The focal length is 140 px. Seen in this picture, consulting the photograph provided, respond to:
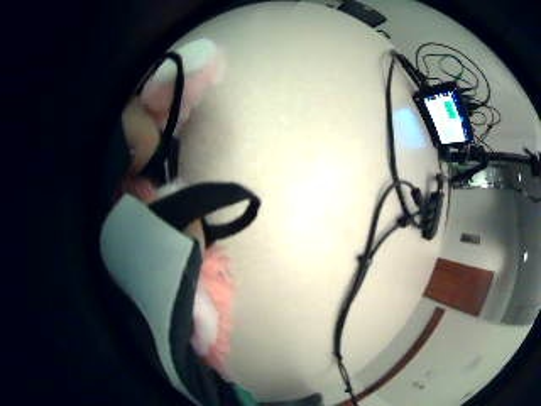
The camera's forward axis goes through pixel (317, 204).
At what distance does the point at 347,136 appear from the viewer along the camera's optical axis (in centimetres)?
10.7

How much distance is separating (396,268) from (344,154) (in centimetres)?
16.4

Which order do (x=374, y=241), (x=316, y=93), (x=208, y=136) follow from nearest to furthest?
(x=208, y=136) < (x=316, y=93) < (x=374, y=241)

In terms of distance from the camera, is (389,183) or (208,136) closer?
(208,136)

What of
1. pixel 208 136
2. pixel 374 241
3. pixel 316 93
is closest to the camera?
pixel 208 136

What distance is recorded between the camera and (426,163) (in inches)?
7.42

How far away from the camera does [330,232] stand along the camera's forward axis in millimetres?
106

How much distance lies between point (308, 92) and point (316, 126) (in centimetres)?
3.4

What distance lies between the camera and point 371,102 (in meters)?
0.12

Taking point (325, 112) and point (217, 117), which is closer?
point (217, 117)

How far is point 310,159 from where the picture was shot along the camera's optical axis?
95mm

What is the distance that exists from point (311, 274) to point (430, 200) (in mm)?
222

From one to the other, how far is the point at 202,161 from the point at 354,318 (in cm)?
22.4

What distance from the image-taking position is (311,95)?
0.09 metres

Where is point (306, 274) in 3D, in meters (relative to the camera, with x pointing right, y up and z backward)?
(-0.008, -0.056, -0.101)

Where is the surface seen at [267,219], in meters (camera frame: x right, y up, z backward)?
(-0.032, -0.009, -0.087)

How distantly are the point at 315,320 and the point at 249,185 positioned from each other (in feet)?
0.46

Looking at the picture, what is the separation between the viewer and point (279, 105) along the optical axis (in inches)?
3.24

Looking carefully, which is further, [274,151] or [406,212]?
[406,212]

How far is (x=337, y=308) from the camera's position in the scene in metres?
0.12

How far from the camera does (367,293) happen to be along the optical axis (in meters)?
0.14

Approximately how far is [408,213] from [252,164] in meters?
0.18

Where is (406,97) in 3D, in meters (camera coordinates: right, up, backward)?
(0.160, 0.192, -0.161)
